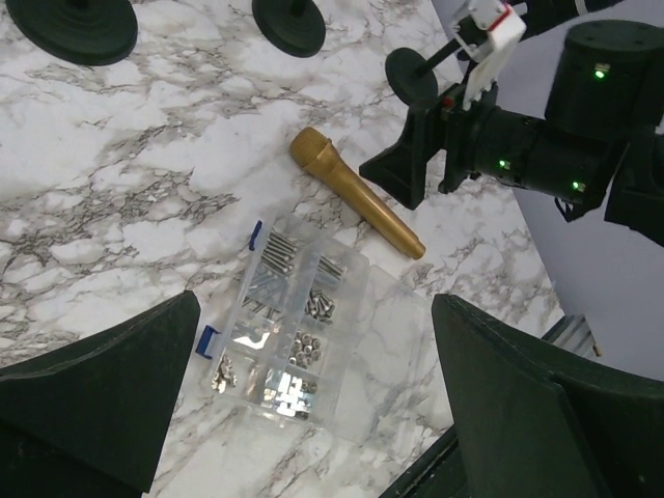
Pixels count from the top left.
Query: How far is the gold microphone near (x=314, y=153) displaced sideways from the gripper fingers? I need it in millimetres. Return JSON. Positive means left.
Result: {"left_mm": 17}
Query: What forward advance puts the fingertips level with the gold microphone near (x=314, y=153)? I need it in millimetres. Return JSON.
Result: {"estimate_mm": 320}
